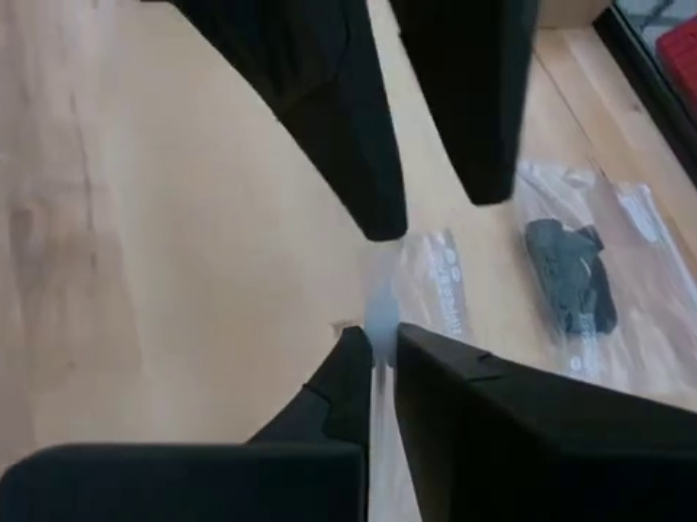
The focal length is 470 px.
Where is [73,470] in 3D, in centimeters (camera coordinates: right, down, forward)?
(-2.1, 1.6, 3.5)

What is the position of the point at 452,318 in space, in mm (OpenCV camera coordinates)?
(58, 32, 266)

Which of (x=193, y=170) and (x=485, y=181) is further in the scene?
(x=193, y=170)

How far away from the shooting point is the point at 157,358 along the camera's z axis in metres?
0.20

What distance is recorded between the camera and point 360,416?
6.6 centimetres

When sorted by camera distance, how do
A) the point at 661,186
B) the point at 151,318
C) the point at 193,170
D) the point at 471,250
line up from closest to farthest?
the point at 151,318
the point at 193,170
the point at 471,250
the point at 661,186

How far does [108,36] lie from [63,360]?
0.18 m

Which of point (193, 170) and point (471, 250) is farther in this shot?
point (471, 250)

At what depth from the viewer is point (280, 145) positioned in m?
0.27

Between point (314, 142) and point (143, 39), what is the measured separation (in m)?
0.23

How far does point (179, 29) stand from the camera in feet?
0.92

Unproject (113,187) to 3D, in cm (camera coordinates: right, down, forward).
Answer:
(-11.5, -3.6, 22.7)

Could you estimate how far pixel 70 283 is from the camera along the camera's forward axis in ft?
0.66

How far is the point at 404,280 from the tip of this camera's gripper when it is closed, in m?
0.16

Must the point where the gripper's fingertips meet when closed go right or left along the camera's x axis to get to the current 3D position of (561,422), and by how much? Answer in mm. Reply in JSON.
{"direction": "right", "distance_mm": 17}

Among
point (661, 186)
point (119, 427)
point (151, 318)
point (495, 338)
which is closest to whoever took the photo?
point (119, 427)

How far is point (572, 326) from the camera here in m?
0.28

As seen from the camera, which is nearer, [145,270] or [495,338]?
[145,270]

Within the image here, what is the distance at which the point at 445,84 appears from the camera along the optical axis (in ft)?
0.40

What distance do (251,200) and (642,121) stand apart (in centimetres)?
36.6

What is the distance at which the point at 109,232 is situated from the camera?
21.7 cm

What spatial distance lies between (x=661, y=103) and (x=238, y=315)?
419mm

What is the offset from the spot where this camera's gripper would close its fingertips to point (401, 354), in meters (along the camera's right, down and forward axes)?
(0.003, -0.002, -0.021)

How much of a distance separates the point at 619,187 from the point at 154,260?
0.34m

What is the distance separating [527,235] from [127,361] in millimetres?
241

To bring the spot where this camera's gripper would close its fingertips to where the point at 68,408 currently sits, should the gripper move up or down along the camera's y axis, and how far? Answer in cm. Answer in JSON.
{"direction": "down", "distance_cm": 4.0}

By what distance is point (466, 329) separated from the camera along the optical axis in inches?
10.48
